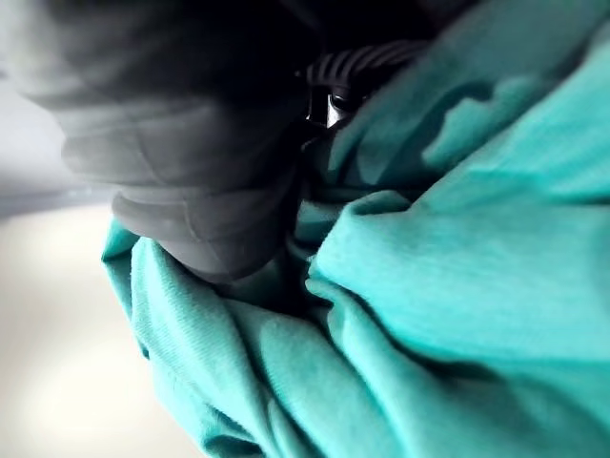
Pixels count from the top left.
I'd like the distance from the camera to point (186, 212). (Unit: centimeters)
7 cm.
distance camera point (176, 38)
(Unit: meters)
0.05 m.
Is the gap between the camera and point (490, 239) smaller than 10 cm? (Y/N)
Y.
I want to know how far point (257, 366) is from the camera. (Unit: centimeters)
7 cm.
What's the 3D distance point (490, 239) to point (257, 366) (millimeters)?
59 mm.
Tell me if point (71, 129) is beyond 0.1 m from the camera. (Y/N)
N.
